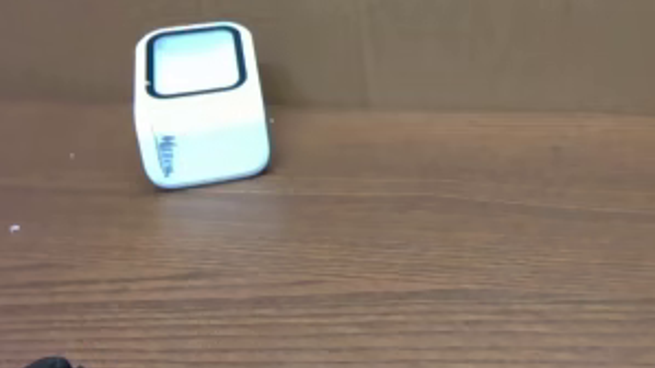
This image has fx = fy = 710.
1. What's the z-distance of pixel [583, 3] from the camera? Answer in centimeters. Tell me briefly.
It's about 55.3 cm away.
2. Estimate how far from the lens pixel [167, 351] is. Answer in centimeters. Tell me briefly.
I'd estimate 39.8 cm.
3. Where along the depth axis is pixel [636, 314], counting from the camera? Answer in centimeters. Tell me briefly.
Around 36.8 cm.
4. I wonder if pixel [539, 320] is further away from the camera than pixel [274, 1]. Reply YES or NO.
NO.
5. Quick one: depth of pixel [336, 257]? Answer in centimeters. Tell me briefly.
Its depth is about 45.2 cm.
6. Pixel [169, 156] — depth? Answer in centimeters. Tell me briefly.
Depth: 54.2 cm.
7. Estimate how far pixel [169, 156] lies from pixel [167, 351] in the physical scene. Answer in centimeters. Tell me briefly.
About 18.2 cm apart.
8. Not the pixel distance, the real one: how far is pixel [583, 3] from pixel [336, 257]? Answer in centimeters. Tell me briefly.
They're about 29.8 cm apart.
